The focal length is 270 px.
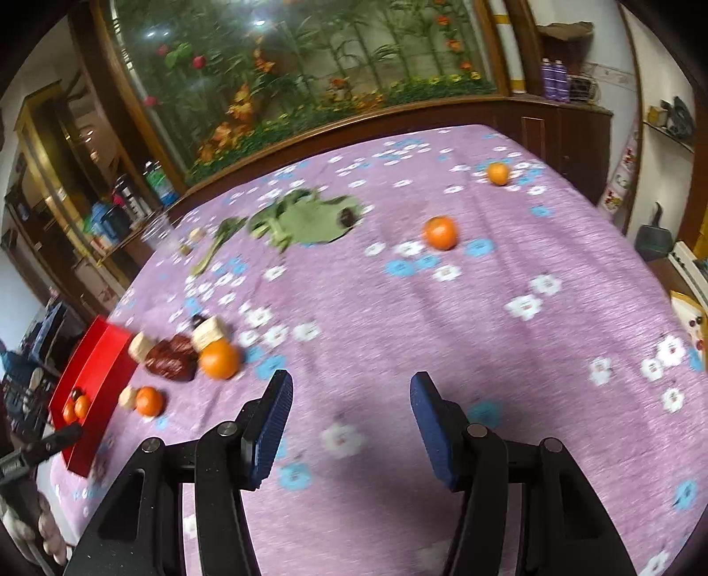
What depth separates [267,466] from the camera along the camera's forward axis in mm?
72

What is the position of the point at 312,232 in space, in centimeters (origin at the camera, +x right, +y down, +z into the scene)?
(-4.7, -9.2, 33.2)

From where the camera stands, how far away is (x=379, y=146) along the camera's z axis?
510 mm

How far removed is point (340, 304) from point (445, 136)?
458mm

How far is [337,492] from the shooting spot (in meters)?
0.133

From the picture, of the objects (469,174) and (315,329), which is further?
(469,174)

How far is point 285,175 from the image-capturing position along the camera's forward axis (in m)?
0.563

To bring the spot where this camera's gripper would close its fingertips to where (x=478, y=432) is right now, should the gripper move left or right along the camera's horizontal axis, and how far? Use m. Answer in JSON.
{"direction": "right", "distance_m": 0.039}

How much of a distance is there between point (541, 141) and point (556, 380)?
4.628 feet

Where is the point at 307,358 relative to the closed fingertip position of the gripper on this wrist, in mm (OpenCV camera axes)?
(-34, 5, 78)

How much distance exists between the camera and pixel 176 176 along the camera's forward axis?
121.9 cm

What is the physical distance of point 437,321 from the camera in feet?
0.629

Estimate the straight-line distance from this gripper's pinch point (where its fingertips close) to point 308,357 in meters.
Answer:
0.086

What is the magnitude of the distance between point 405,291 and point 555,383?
13.6 centimetres

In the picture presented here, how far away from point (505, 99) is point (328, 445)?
1.425 metres

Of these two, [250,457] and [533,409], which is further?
[533,409]

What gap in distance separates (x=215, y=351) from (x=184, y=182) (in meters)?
1.575

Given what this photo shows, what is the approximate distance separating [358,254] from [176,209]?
1.556 m

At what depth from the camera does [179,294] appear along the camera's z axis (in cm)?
36.1

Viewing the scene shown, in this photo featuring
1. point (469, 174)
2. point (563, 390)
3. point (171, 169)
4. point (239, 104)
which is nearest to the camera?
point (563, 390)

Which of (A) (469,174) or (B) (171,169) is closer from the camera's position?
(A) (469,174)

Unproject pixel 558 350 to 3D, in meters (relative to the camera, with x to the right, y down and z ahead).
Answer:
(0.140, 0.030, 0.141)

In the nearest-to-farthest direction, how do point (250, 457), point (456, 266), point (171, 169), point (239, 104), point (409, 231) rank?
point (250, 457) < point (456, 266) < point (409, 231) < point (239, 104) < point (171, 169)

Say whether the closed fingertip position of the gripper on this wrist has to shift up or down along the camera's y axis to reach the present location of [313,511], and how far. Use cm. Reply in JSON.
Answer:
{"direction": "down", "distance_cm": 8.6}

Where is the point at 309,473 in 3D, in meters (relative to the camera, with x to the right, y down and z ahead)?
(-0.025, 0.105, 0.145)

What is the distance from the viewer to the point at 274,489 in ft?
0.468

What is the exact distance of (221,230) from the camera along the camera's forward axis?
44.3 centimetres
